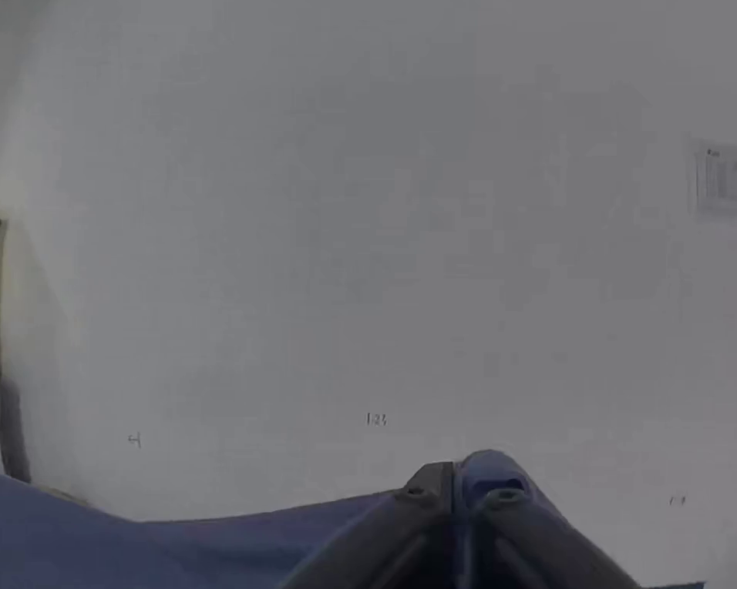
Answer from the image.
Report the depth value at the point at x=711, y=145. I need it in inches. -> about 24.6 in
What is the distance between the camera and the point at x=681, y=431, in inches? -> about 25.5 in
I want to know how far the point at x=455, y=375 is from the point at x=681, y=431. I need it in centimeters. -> about 45.2 cm
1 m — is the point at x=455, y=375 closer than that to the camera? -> yes
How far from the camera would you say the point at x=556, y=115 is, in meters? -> about 0.715 m
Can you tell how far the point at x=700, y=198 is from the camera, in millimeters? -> about 637 mm
